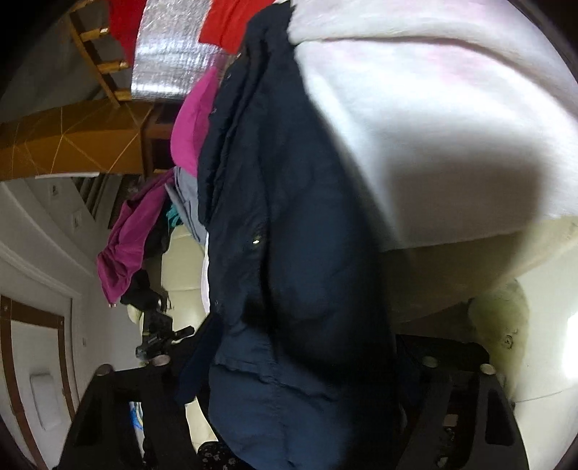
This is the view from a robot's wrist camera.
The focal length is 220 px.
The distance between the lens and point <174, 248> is 36.1 inches.
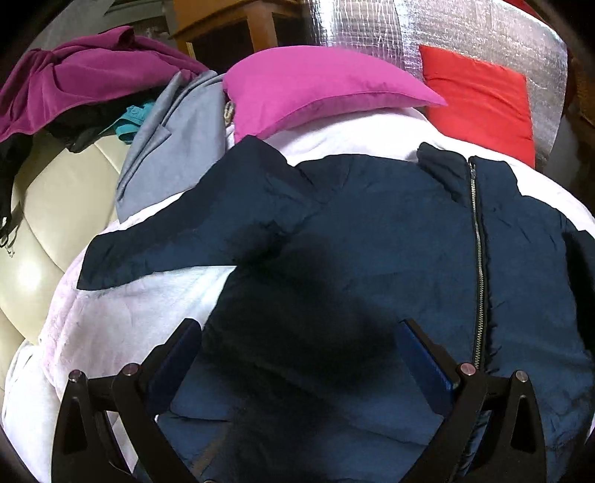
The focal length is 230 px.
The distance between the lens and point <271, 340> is 6.4 inches.
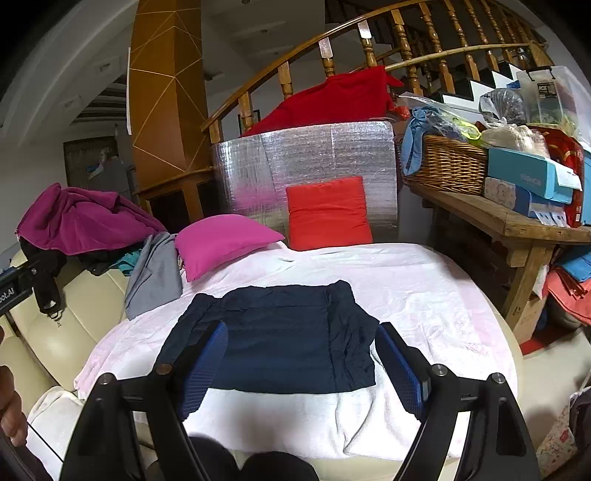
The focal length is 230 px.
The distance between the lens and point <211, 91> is 124.4 inches.
